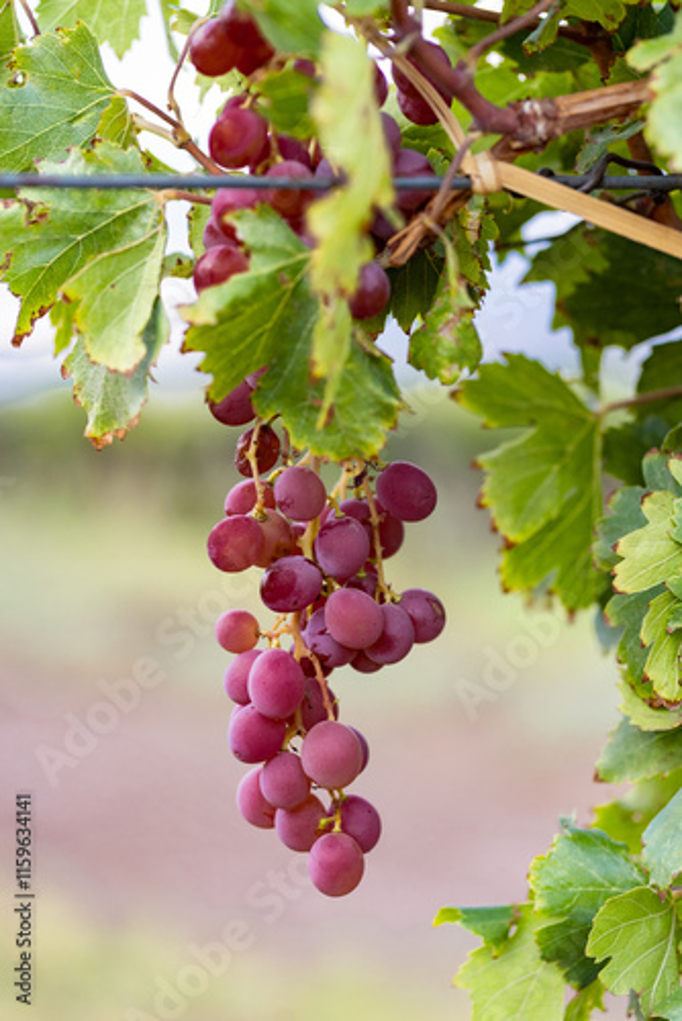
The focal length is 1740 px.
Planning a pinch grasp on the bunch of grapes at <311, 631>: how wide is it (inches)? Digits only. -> 3.0
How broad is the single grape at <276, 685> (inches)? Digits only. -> 0.7
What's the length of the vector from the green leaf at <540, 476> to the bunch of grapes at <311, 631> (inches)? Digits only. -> 5.0
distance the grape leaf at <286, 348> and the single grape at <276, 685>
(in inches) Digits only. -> 4.9
